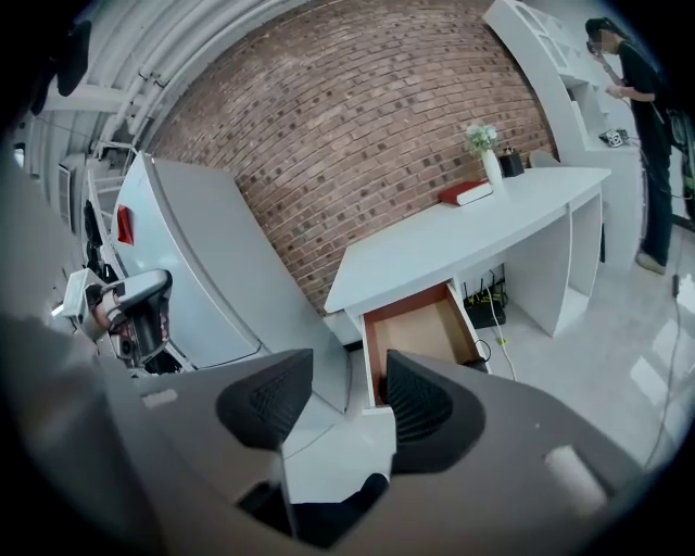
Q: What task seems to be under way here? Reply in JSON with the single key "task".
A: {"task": "opening or closing a desk drawer with a gripper"}
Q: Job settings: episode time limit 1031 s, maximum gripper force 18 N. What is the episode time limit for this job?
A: The episode time limit is 1031 s.
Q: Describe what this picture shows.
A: A wide-angle view past a gripper's dark jaws shows a white desk with an open drawer against a brick wall, a tall pale cabinet-like unit on the left and a person standing on the right.
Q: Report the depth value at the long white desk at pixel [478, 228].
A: about 38 cm
